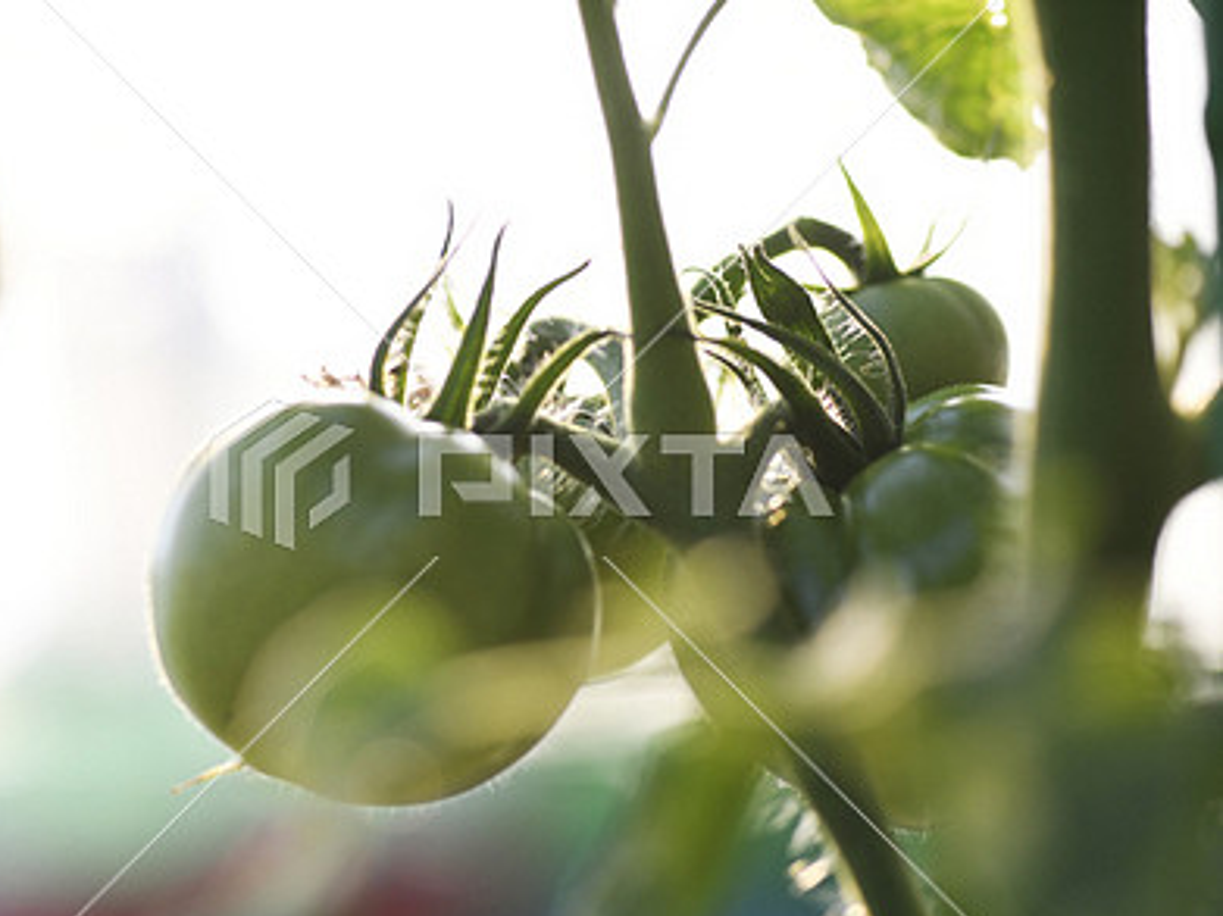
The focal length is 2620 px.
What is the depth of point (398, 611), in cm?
36.4
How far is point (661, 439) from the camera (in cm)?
33.6
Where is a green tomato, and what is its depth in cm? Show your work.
Position in the image: (370, 608)
Endpoints: (161, 542), (586, 676)
Apparent size = √((586 - 161)² + (676 - 542)²) = 446 px
Physical size ≈ 6.3 cm
Depth = focal length · physical size / apparent size = 2620 · 6.3 / 446 = 37.0 cm
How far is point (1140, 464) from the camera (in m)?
0.270
